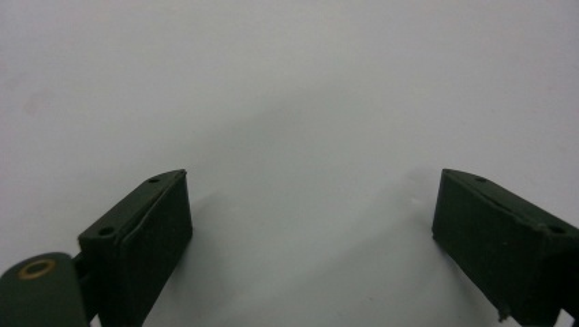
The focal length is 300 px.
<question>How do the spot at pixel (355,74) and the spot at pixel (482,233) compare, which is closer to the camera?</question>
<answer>The spot at pixel (482,233).</answer>
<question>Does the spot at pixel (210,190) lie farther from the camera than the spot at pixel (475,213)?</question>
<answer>Yes.</answer>
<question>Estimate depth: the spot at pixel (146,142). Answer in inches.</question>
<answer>Approx. 4.7 inches.</answer>
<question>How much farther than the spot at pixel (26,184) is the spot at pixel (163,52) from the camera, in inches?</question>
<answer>Approx. 1.4 inches.</answer>
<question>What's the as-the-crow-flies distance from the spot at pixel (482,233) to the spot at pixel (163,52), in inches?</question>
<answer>Approx. 5.9 inches.</answer>
